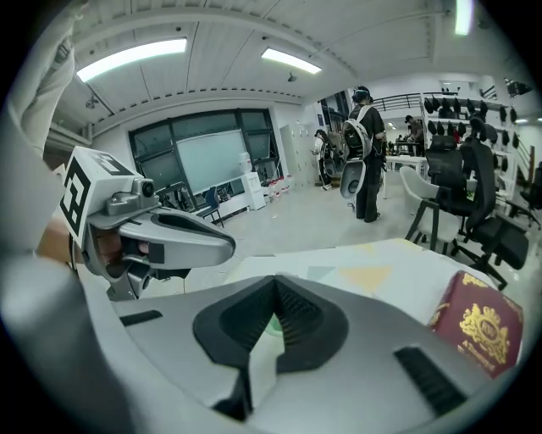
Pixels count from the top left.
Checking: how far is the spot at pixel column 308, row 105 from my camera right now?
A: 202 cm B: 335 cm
B
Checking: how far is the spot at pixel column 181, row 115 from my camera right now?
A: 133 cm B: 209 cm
B
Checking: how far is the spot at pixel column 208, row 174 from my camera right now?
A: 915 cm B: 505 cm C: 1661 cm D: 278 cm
D
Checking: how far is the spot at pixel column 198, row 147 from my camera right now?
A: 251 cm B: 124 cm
A
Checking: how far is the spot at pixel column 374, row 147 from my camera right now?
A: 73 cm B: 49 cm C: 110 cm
C
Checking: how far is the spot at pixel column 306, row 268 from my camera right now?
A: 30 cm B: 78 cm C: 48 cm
A
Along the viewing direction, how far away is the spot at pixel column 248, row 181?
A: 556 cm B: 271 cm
B
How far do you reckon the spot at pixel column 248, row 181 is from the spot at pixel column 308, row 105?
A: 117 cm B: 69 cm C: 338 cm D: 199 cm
C
